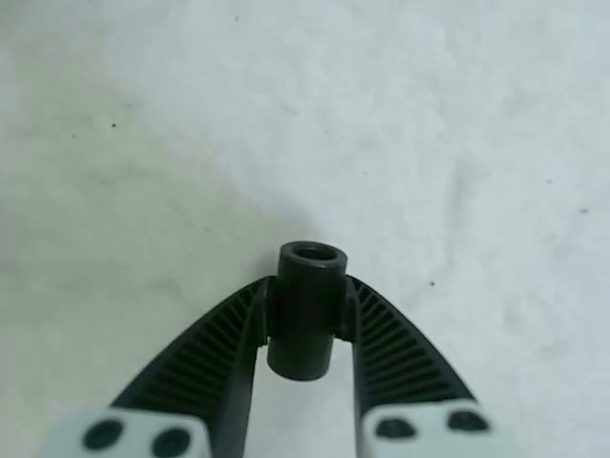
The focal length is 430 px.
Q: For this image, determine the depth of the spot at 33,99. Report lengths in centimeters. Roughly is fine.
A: 12 cm
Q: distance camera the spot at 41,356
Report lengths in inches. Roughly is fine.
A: 6 in
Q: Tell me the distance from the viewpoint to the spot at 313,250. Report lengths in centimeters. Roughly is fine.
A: 13 cm
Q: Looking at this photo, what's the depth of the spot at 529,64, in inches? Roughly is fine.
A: 5 in
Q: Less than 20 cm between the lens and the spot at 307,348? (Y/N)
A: Y
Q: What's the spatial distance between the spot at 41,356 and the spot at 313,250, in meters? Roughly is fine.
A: 0.10 m
